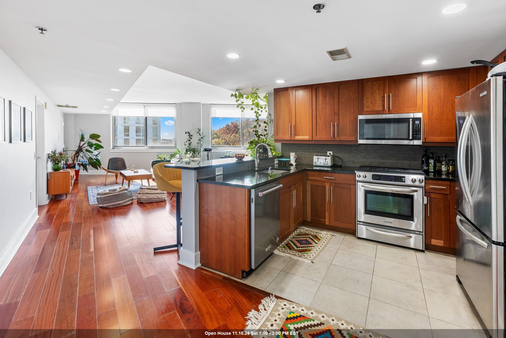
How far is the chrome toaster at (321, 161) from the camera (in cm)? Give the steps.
Endpoints: (313, 159), (333, 161)
Physical span ≈ 31.6 cm
Span in the image = √((333 - 313)² + (161 - 159)²) = 20 px
Focal length ≈ 250 px
Distance from the camera = focal length · physical span / span in the image = 250 · 31.6 / 20 = 395.0 cm
